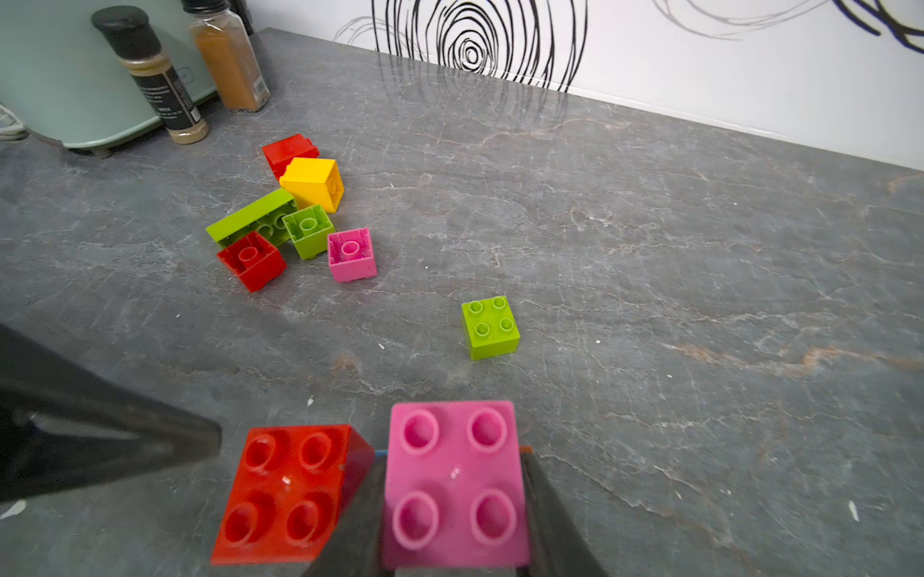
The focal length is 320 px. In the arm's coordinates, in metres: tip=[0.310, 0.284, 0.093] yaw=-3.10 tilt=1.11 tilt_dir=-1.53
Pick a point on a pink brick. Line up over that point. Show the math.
Pink brick: at (453, 473)
Spot straight below the gripper: (454, 471)
Offset right in the picture: about 0.001 m
Offset up in the picture: about -0.005 m
Picture right, in the arm's axes = (cos(yaw), sin(yaw)) = (cos(-3.10), sin(-3.10)) = (-0.999, -0.042)
Picture up, in the arm's axes = (-sin(yaw), cos(yaw)) = (0.042, -0.999)
Move = offset right * picture right + offset up * picture up = 0.001 * (-0.999, -0.042) + (-0.005) * (0.042, -0.999) = (-0.001, 0.005) m
Target = tip + move = (0.310, 0.284) + (-0.001, 0.005) = (0.309, 0.289) m
Distance to move = sqrt((-0.001)^2 + 0.005^2) = 0.005 m
Lined up before moving (within 0.02 m)? 0.005 < 0.02, so yes
